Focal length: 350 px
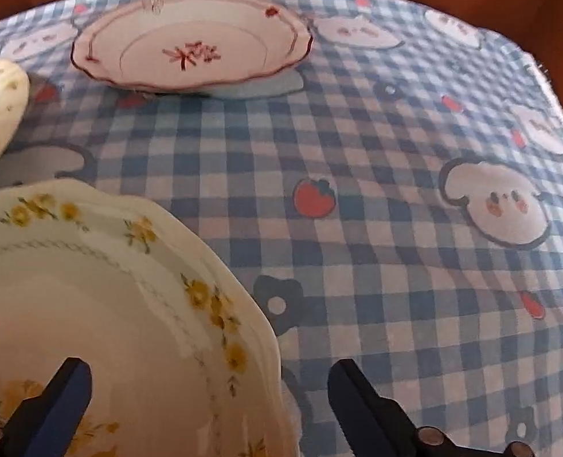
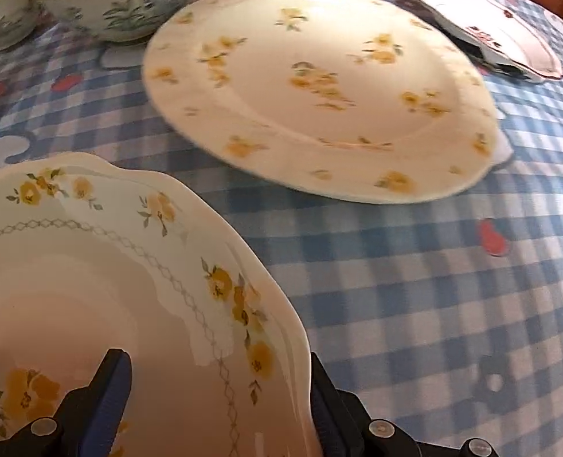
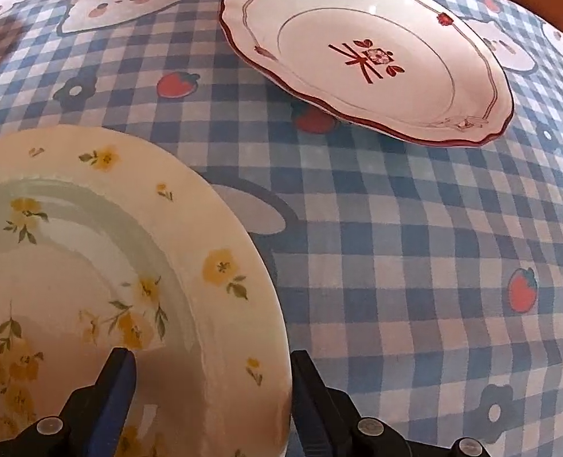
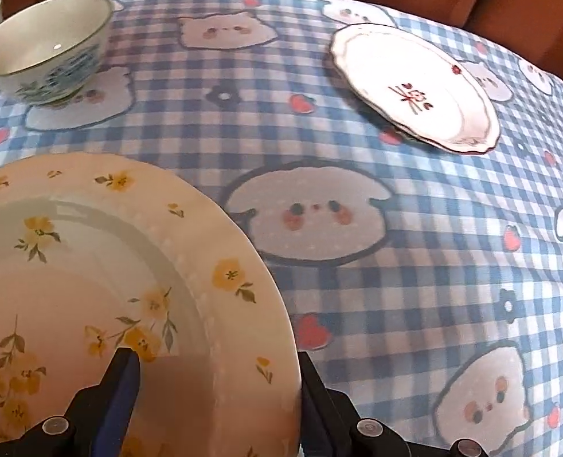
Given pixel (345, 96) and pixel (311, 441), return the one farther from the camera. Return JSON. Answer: {"result": "pixel (345, 96)"}
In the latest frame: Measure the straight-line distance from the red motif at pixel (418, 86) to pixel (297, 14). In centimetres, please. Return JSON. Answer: {"result_cm": 16.2}
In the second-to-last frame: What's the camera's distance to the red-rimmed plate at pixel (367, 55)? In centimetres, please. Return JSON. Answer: {"result_cm": 19.8}
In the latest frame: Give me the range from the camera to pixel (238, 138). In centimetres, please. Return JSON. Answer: {"result_cm": 25.4}
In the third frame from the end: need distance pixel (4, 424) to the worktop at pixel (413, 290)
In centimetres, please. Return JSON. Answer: {"result_cm": 18.5}
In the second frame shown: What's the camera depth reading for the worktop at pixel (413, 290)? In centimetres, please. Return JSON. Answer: {"result_cm": 15.1}
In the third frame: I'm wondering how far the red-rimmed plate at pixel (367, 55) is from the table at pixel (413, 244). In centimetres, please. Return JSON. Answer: {"result_cm": 12.2}
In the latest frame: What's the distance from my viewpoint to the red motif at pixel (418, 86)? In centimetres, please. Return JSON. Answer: {"result_cm": 32.2}
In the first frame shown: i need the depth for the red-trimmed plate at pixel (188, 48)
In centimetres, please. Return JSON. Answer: {"result_cm": 25.1}
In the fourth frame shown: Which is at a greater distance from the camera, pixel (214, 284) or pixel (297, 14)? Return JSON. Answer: {"result": "pixel (297, 14)"}
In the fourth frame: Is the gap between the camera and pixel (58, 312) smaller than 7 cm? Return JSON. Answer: {"result": false}
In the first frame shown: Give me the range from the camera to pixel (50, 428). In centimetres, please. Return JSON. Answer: {"result_cm": 6.3}
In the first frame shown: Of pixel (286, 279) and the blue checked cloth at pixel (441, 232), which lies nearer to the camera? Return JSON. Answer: {"result": "pixel (286, 279)"}
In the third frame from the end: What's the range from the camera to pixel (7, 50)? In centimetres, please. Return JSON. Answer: {"result_cm": 23.9}
